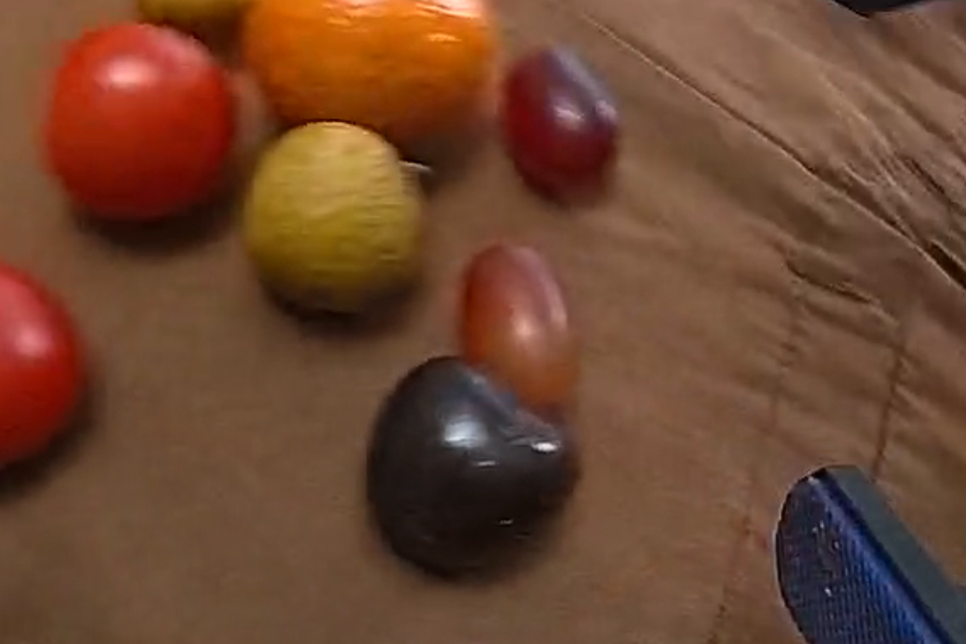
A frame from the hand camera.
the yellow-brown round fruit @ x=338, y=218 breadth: 0.027 meters.
